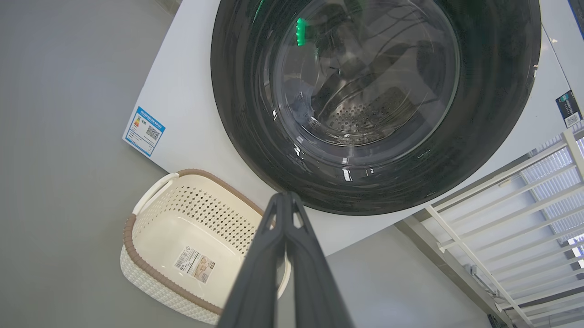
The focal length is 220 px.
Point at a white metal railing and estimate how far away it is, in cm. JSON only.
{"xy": [511, 219], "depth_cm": 119.9}
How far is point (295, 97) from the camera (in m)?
0.40
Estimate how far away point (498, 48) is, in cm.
26.9
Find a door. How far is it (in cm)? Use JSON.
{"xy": [237, 113], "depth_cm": 37.7}
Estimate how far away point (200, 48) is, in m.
0.35
